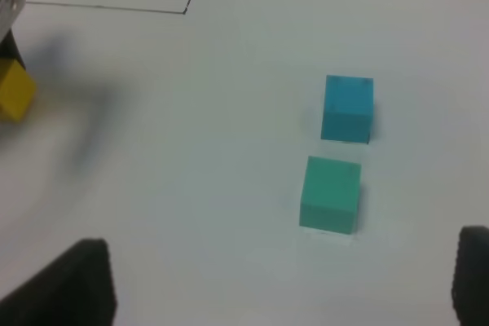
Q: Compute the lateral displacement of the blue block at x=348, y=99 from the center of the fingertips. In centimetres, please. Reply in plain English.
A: Seen from the wrist camera, the blue block at x=348, y=99 is offset from the fingertips by 7.7 centimetres to the right.
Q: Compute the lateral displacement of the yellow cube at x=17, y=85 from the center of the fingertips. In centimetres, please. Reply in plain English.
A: Seen from the wrist camera, the yellow cube at x=17, y=85 is offset from the fingertips by 20.8 centimetres to the left.
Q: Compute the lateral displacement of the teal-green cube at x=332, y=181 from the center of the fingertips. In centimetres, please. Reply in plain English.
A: Seen from the wrist camera, the teal-green cube at x=332, y=181 is offset from the fingertips by 5.5 centimetres to the right.
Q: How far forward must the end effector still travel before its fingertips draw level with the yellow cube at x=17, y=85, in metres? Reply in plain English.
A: The gripper's remaining advance to be level with the yellow cube at x=17, y=85 is 0.329 metres.
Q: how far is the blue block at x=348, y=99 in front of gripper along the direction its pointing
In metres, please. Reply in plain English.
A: Along where the gripper points, the separation between its tips and the blue block at x=348, y=99 is 0.286 metres.
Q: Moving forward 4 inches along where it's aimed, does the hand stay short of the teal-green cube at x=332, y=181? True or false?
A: true
